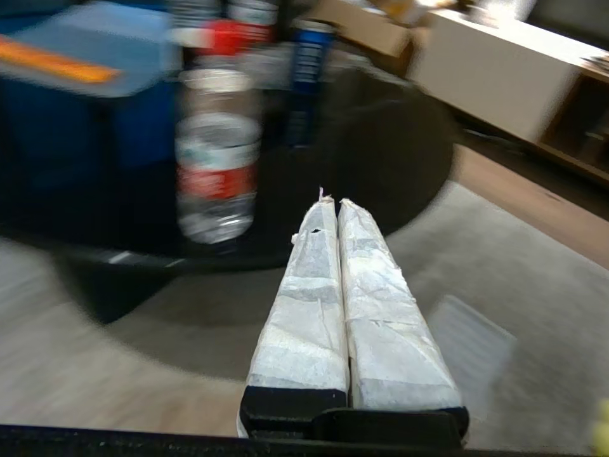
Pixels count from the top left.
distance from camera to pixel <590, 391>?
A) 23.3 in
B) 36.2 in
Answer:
B)
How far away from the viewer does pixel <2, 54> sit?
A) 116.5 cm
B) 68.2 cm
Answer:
B)
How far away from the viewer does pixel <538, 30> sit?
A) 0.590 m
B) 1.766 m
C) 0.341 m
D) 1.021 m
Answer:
B)
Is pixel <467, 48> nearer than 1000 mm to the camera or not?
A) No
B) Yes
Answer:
A)
